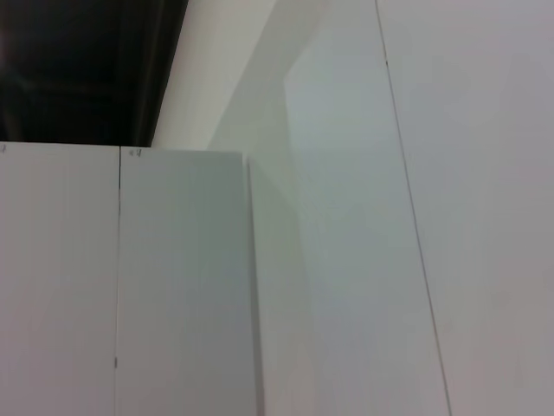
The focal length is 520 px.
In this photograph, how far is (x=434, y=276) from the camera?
0.677m

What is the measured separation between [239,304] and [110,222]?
41.8 cm

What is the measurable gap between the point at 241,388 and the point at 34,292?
0.581 meters

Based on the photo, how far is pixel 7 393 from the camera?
1.261m

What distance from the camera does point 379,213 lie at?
2.618 ft

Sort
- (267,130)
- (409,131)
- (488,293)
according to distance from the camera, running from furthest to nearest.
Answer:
(267,130) → (409,131) → (488,293)

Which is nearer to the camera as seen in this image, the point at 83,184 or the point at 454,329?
the point at 454,329

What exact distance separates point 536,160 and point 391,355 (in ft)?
1.176

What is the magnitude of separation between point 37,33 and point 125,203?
2.766m

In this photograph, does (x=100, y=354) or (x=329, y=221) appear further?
(x=100, y=354)

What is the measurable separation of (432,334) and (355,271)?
207mm

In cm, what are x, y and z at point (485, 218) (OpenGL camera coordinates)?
(22.9, -1.0, -59.8)

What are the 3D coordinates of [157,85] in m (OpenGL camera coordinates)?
(-0.780, 0.778, -3.290)

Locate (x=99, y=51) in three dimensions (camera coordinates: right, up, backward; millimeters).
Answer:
(-1292, 1113, -3720)

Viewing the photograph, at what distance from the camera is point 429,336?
683mm

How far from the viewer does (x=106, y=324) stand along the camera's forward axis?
4.443 feet

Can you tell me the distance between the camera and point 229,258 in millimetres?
1472

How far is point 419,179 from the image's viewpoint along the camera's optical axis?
2.324 ft

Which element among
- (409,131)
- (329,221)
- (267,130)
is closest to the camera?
(409,131)

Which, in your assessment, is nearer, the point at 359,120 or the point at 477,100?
the point at 477,100

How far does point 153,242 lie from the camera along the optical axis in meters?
1.445

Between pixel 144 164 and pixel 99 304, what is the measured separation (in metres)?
0.411

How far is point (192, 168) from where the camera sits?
5.051 ft
